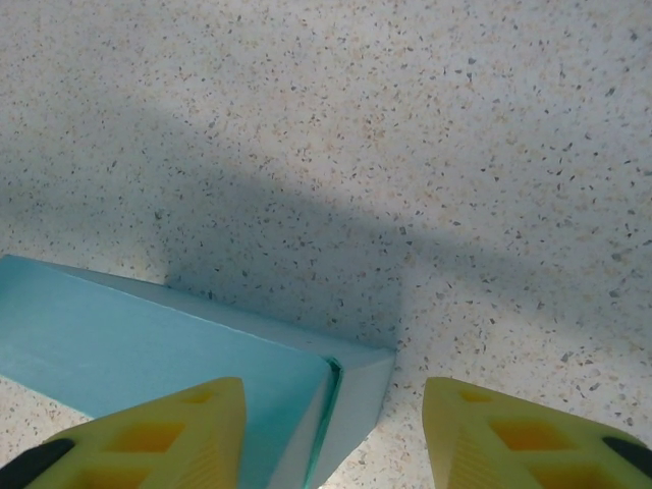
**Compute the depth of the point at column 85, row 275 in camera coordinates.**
160 millimeters

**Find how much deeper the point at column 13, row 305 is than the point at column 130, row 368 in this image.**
28 millimeters

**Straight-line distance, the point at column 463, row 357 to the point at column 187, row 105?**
247 millimeters

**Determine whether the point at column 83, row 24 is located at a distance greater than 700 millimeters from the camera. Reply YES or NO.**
NO

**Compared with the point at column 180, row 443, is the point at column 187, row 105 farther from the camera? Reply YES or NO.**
YES

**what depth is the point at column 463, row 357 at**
196 millimeters

